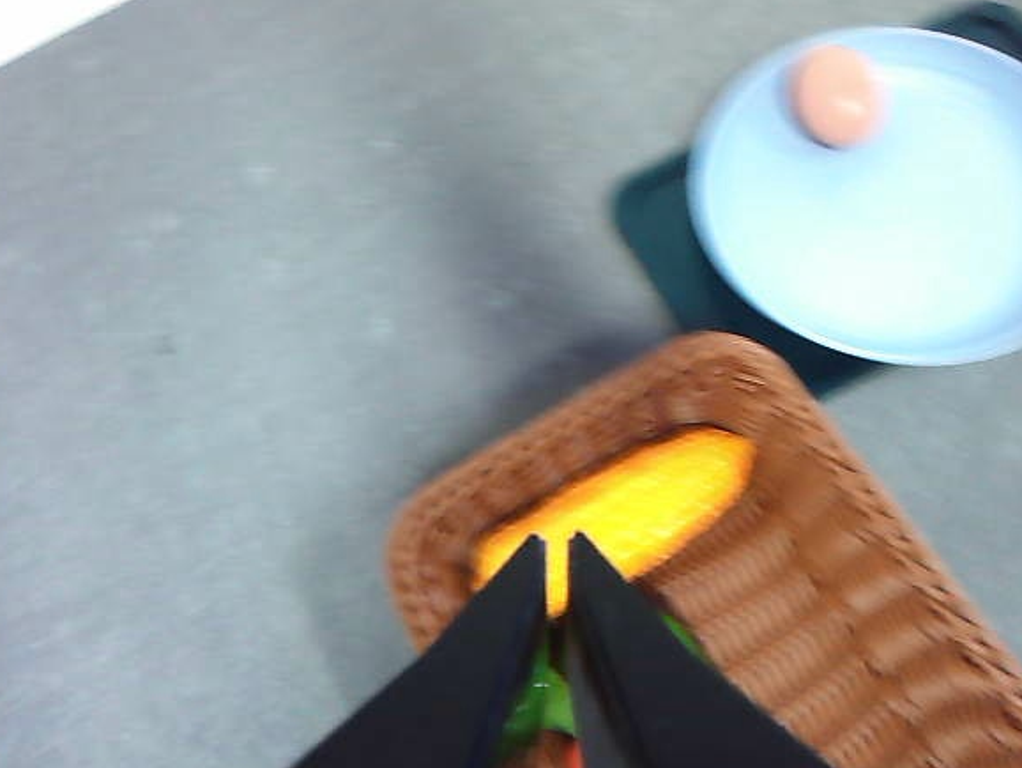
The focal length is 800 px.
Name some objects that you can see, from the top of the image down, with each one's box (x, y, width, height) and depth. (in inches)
- orange toy egg: [792, 46, 92, 101]; 17.3 in
- yellow toy vegetable: [474, 426, 281, 192]; 13.8 in

